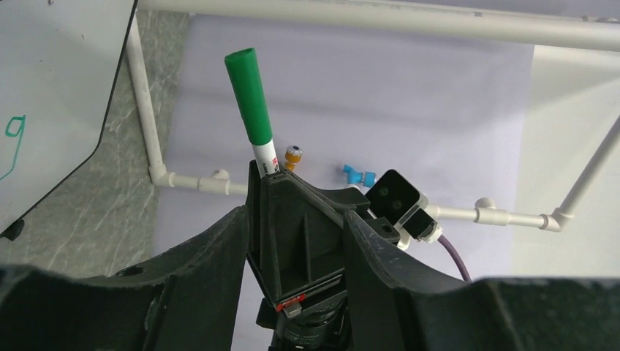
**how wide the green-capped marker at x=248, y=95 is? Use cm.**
1.0cm

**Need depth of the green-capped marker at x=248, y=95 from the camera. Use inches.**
4.8in

